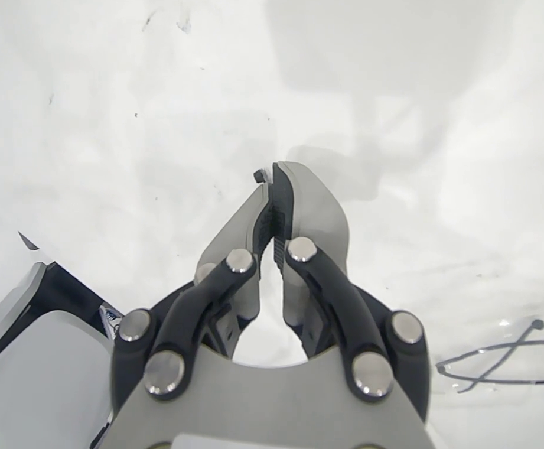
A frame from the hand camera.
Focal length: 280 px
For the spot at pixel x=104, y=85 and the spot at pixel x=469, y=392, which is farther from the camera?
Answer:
Ranking the spot at pixel x=104, y=85 and the spot at pixel x=469, y=392 by depth, the farther comes out as the spot at pixel x=469, y=392.
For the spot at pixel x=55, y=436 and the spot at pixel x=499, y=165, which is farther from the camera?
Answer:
Ranking the spot at pixel x=55, y=436 and the spot at pixel x=499, y=165 by depth, the farther comes out as the spot at pixel x=55, y=436.
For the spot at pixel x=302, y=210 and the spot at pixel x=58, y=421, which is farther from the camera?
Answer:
Ranking the spot at pixel x=302, y=210 and the spot at pixel x=58, y=421 by depth, the farther comes out as the spot at pixel x=58, y=421.
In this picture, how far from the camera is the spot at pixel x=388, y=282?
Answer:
Seen from the camera, the spot at pixel x=388, y=282 lies at a depth of 0.15 metres.
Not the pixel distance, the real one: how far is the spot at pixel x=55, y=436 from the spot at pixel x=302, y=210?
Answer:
Straight-line distance, the spot at pixel x=55, y=436 to the spot at pixel x=302, y=210: 0.47 metres.
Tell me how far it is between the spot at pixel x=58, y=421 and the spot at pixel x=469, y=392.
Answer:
The Euclidean distance from the spot at pixel x=58, y=421 to the spot at pixel x=469, y=392 measures 0.45 metres.
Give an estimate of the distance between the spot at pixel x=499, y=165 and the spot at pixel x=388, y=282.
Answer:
Measured in 3D, the distance from the spot at pixel x=499, y=165 to the spot at pixel x=388, y=282 is 0.08 metres.
